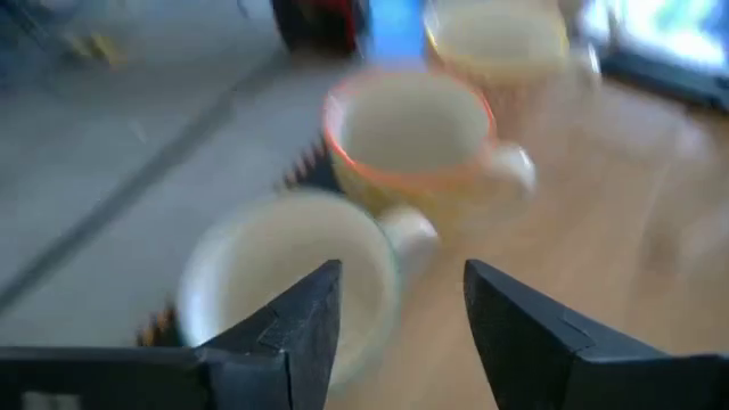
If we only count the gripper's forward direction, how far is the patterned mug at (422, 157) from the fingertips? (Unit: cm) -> 10.5 centimetres
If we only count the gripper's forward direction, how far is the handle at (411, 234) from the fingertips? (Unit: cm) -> 5.8 centimetres
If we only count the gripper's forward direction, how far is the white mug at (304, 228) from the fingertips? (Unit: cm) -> 6.1 centimetres
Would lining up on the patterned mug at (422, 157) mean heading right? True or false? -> true
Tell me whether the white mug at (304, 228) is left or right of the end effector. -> left
